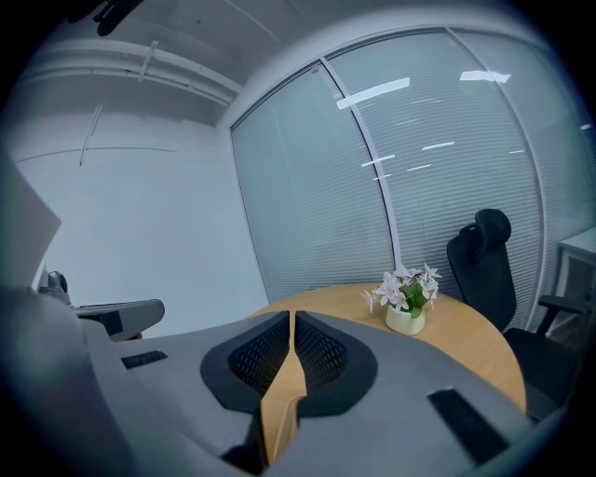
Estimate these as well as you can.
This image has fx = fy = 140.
What is the depth value of point (421, 290)?
29.0 centimeters
What's the spatial distance between point (282, 130) and point (344, 173)?
57.2 centimeters
How far is point (344, 173) from where the picture was taken?
73.2 centimeters
Identify whichever of point (265, 132) and point (368, 278) lies farther from the camera.
point (265, 132)
How far off is point (179, 293) from whoever took this picture?
77.1 centimeters
What distance separates point (282, 130) from the camera?
86.0 centimeters
Camera distance of point (310, 255)?
93.1 centimeters
